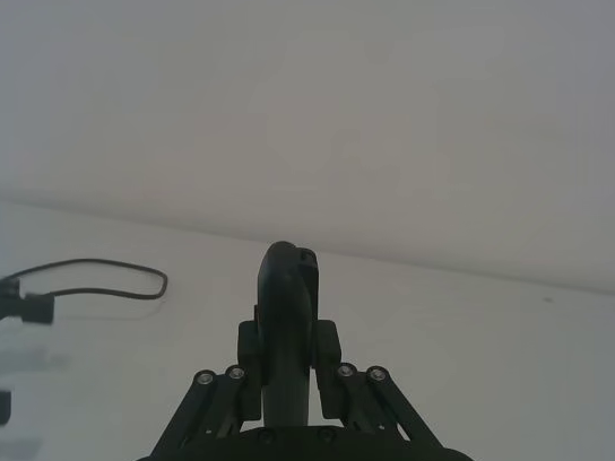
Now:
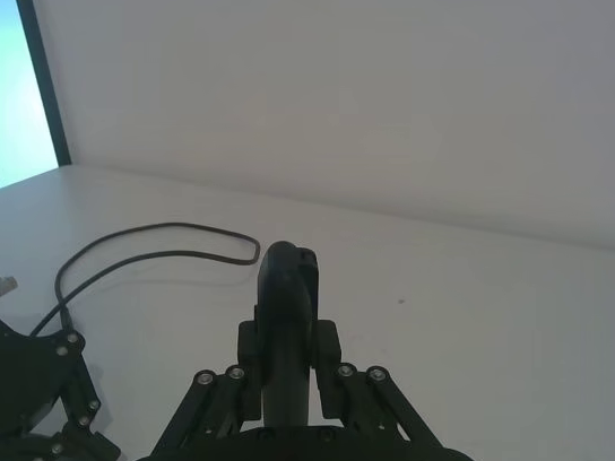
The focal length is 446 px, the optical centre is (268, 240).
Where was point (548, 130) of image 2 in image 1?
[422, 171]
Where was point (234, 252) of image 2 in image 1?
[138, 287]
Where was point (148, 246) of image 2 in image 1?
[54, 284]
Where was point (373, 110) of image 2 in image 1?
[274, 150]
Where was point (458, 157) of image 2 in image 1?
[350, 194]
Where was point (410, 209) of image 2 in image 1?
[312, 240]
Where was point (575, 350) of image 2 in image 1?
[437, 367]
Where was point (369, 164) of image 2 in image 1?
[272, 199]
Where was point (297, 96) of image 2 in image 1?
[204, 136]
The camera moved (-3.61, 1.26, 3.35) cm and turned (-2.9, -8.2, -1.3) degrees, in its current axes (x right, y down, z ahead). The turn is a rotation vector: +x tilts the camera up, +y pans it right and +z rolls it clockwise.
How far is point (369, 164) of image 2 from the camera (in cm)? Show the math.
In image 1: (272, 199)
Lens distortion: small
With the camera's turn undone = (272, 199) rotated by (2.9, 8.2, 1.3) degrees = (338, 176)
Shift in x = 338 - 369 = -31 px
Pixels from centre = 338 - 268 = 70 px
Depth = (focal length * move right - pixels from centre * move ahead) / shift = (446 * (-3.61) - 70 * 3.35) / (-31) = (-1610.06 - 234.5) / (-31) = -1844.56 / (-31) = 59.5 cm
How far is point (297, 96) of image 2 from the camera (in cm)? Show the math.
In image 1: (204, 136)
Lens distortion: small
With the camera's turn undone = (204, 136) rotated by (2.9, 8.2, 1.3) degrees = (270, 112)
Shift in x = 270 - 297 = -27 px
Pixels from centre = 270 - 268 = 2 px
Depth = (focal length * move right - pixels from centre * move ahead) / shift = (446 * (-3.61) - 2 * 3.35) / (-27) = (-1610.06 - 6.7) / (-27) = -1616.76 / (-27) = 59.9 cm
